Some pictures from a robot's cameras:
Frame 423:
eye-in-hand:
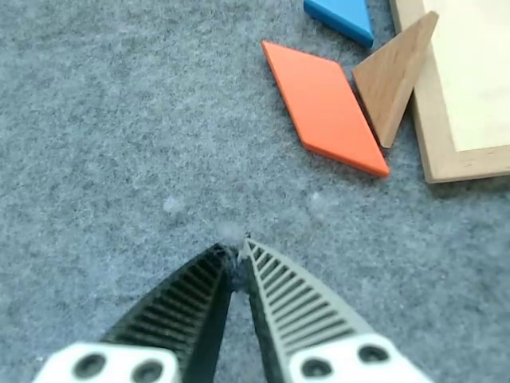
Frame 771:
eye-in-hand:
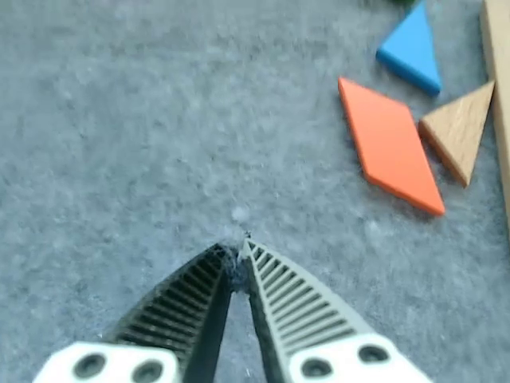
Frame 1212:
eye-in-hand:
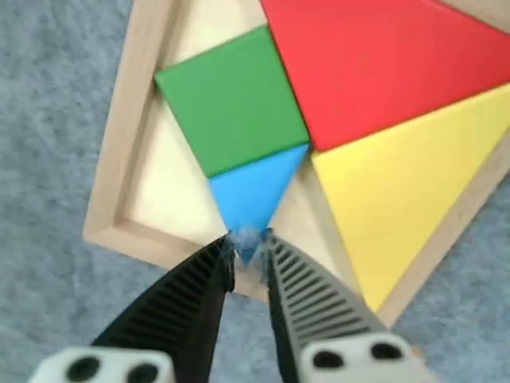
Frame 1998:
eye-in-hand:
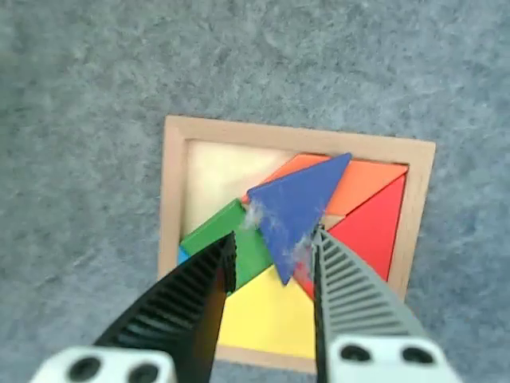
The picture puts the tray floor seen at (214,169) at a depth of 171 millimeters.
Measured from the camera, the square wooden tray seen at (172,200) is 173 millimeters away.
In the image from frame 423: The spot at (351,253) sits 140 millimeters from the camera.
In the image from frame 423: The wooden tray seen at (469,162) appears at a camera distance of 130 millimeters.
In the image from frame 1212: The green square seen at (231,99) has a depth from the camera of 105 millimeters.
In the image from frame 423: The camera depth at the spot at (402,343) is 131 millimeters.
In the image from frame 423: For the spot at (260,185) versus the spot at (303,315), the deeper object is the spot at (260,185).
